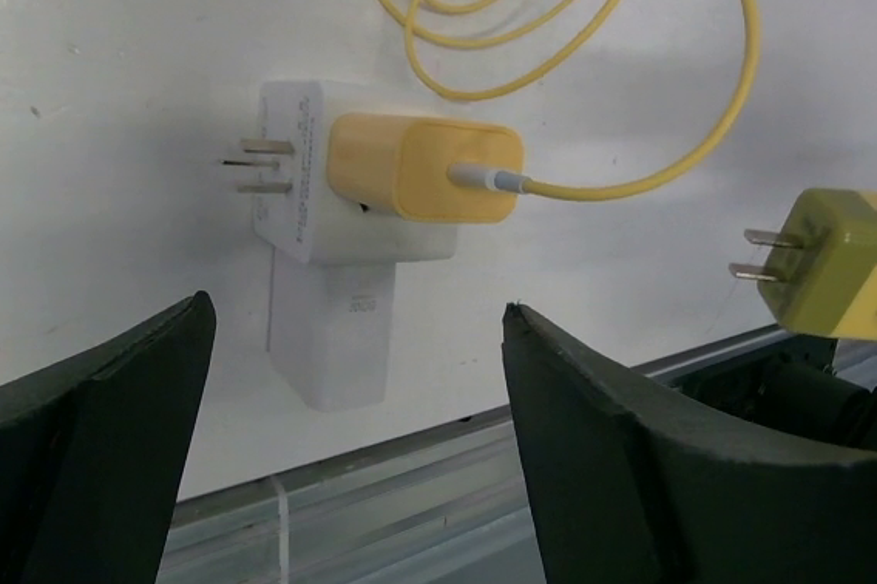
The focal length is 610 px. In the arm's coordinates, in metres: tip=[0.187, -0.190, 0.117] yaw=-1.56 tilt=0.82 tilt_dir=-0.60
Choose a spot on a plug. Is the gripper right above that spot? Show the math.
Plug: at (817, 277)
Where the gripper would land: (224, 229)
Gap right in the picture: about 0.125 m
Gap up in the picture: about 0.004 m
Picture right, in the arm's axes = (cos(yaw), sin(yaw)) = (cos(-1.56), sin(-1.56)) = (0.011, -1.000)
Picture up, in the arm's axes = (-sin(yaw), cos(yaw)) = (1.000, 0.011)
Move = gap right * picture right + gap up * picture up = 0.125 * (0.011, -1.000) + 0.004 * (1.000, 0.011) = (0.005, -0.125) m
Goal = tip + move = (0.187, -0.190) + (0.005, -0.125) = (0.192, -0.315) m
Length of the move = sqrt(0.005^2 + (-0.125)^2) = 0.125 m
Lined up (within 0.02 m)? 0.125 >= 0.02, so no
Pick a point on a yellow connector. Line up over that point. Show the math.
Yellow connector: at (394, 164)
Where the gripper would land: (224, 229)
Gap right in the picture: about 0.016 m
Gap up in the picture: about 0.035 m
Picture right, in the arm's axes = (cos(yaw), sin(yaw)) = (cos(-1.56), sin(-1.56)) = (0.011, -1.000)
Picture up, in the arm's axes = (-sin(yaw), cos(yaw)) = (1.000, 0.011)
Move = gap right * picture right + gap up * picture up = 0.016 * (0.011, -1.000) + 0.035 * (1.000, 0.011) = (0.035, -0.016) m
Goal = tip + move = (0.187, -0.190) + (0.035, -0.016) = (0.222, -0.206) m
Length of the move = sqrt(0.035^2 + (-0.016)^2) = 0.038 m
Lined up to begin with (within 0.02 m)? 0.038 >= 0.02, so no
